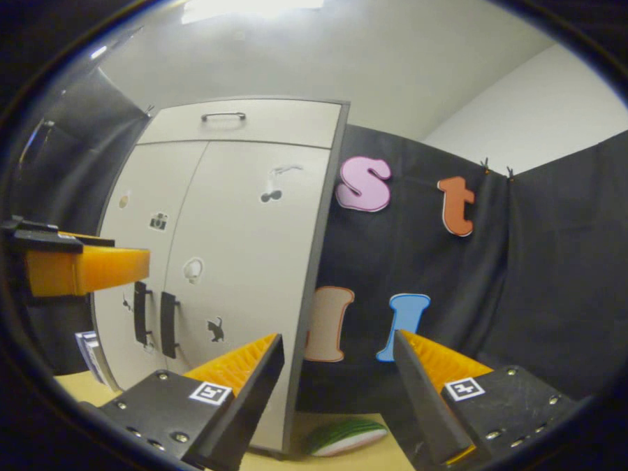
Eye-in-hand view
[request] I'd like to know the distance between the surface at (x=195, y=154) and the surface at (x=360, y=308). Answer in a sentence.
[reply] The distance of the surface at (x=195, y=154) from the surface at (x=360, y=308) is about 666 mm.
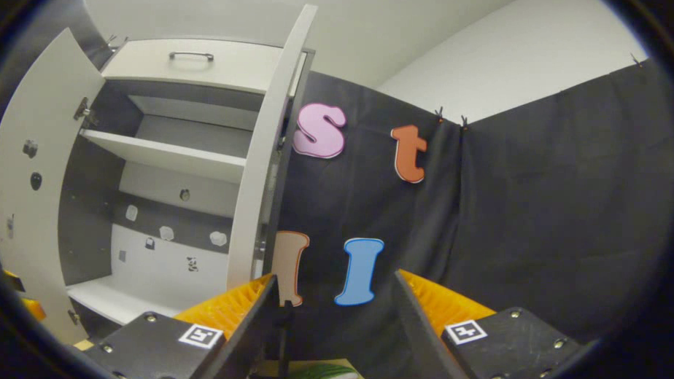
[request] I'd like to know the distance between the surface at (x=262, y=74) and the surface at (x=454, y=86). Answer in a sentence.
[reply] The distance of the surface at (x=262, y=74) from the surface at (x=454, y=86) is about 1104 mm.
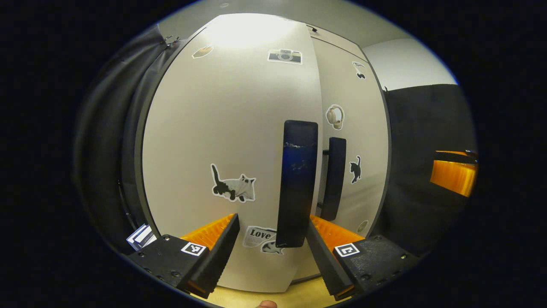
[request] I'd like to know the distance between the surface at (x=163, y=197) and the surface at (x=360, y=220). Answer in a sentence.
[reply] The distance of the surface at (x=163, y=197) from the surface at (x=360, y=220) is about 384 mm.
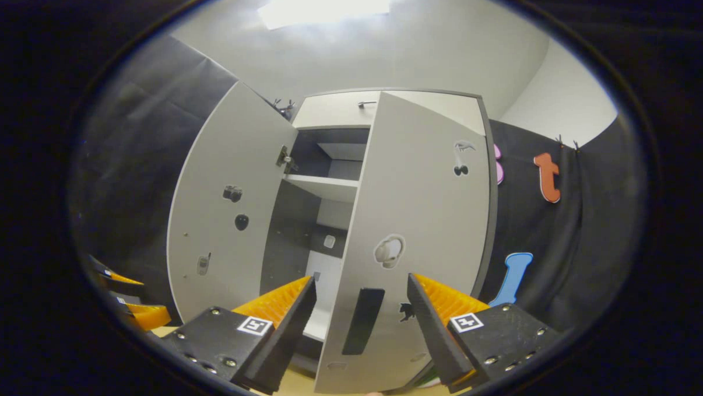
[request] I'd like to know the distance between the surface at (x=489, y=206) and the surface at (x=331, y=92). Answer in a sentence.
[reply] The distance of the surface at (x=489, y=206) from the surface at (x=331, y=92) is about 555 mm.
